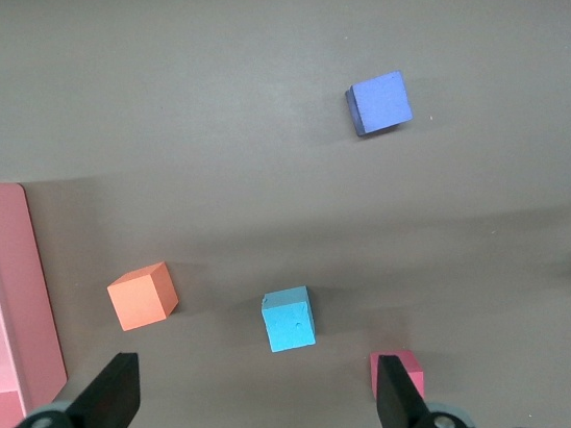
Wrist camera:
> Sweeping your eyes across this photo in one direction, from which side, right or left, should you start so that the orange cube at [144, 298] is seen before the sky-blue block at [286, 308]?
left
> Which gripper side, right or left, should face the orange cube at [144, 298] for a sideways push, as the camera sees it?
left
